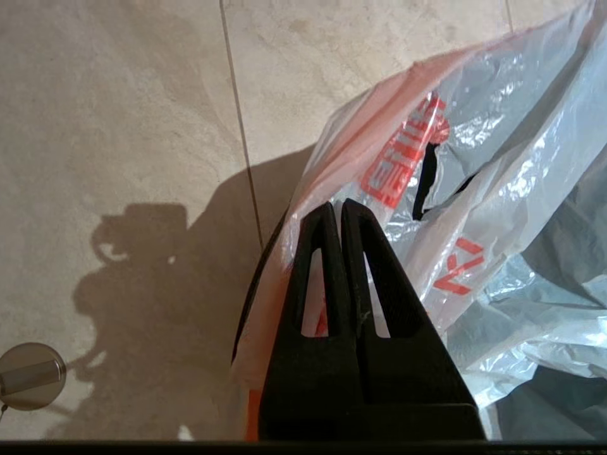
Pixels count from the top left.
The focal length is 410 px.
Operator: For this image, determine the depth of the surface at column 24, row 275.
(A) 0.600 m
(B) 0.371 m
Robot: (B) 0.371 m
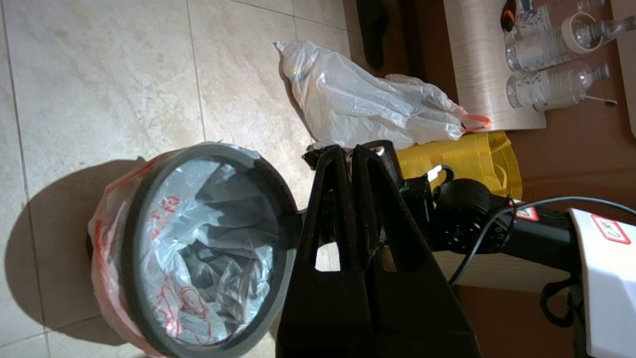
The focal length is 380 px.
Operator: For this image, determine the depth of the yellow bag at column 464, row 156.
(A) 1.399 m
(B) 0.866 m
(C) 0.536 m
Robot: (B) 0.866 m
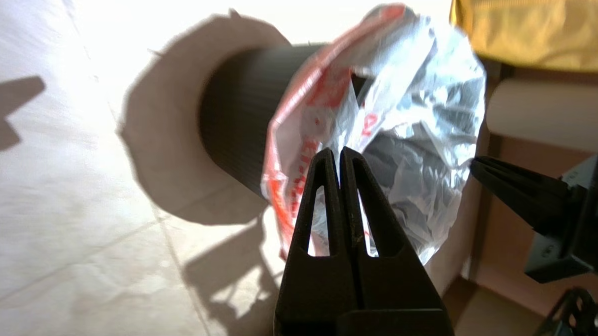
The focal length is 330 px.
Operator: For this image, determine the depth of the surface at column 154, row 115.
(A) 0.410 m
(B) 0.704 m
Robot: (A) 0.410 m
